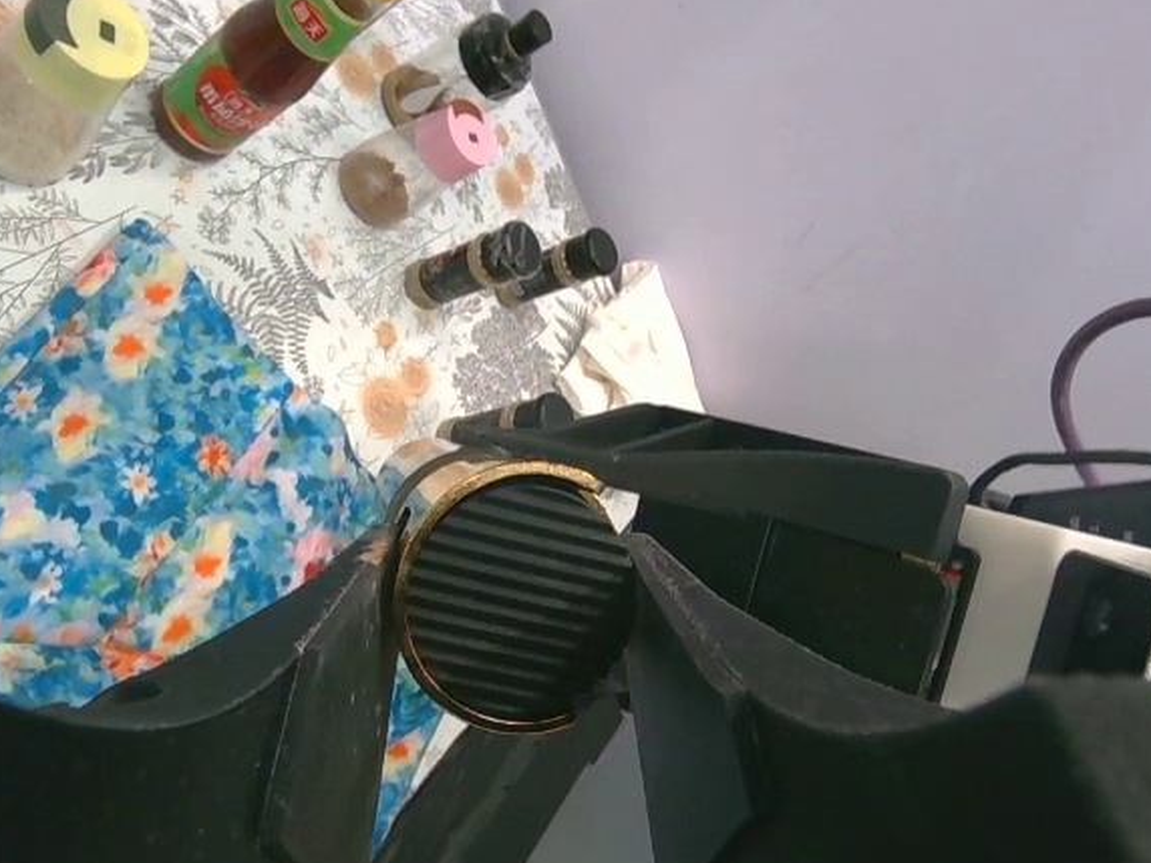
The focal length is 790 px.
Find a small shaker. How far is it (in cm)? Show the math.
Position in the image: (504, 256)
Edges: (463, 244), (482, 290)
Apparent span = √((482 − 463)² + (290 − 244)²) = 50 px
Real span ≈ 3.6 cm
Depth = focal length × real span / apparent span = 790 × 3.6 / 50 = 56.9 cm
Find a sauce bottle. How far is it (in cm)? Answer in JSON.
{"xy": [258, 65], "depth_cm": 41.6}
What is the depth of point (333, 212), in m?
0.57
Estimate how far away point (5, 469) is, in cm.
37.2
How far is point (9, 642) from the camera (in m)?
0.36
